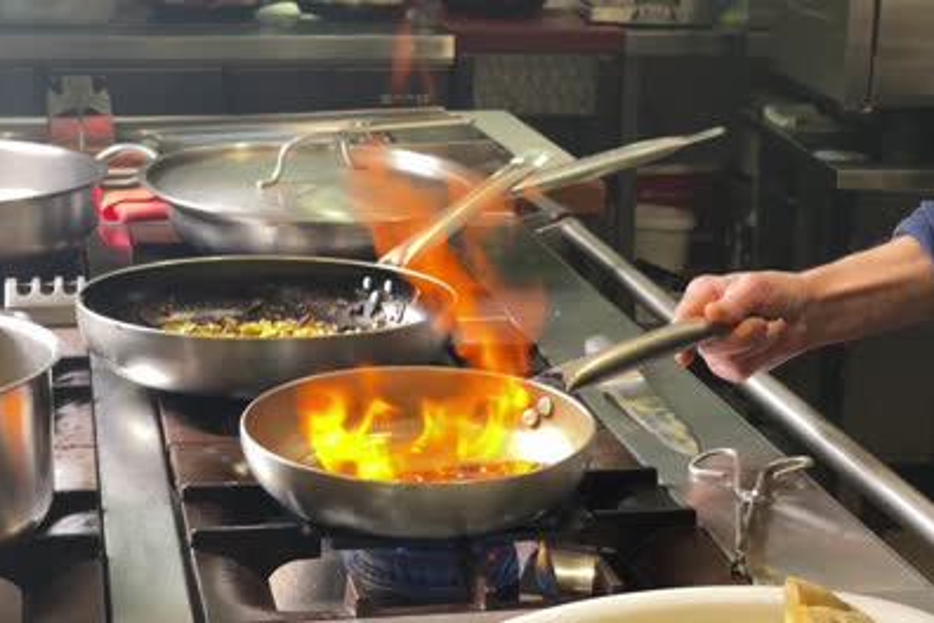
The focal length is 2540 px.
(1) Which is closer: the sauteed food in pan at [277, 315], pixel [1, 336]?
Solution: Pixel [1, 336]
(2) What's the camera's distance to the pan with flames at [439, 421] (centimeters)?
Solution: 174.2 centimeters
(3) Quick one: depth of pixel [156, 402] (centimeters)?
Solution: 181.2 centimeters
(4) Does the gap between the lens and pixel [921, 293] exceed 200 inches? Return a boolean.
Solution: False
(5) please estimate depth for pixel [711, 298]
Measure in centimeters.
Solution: 184.6 centimeters
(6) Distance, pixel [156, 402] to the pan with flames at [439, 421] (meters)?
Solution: 0.215 meters
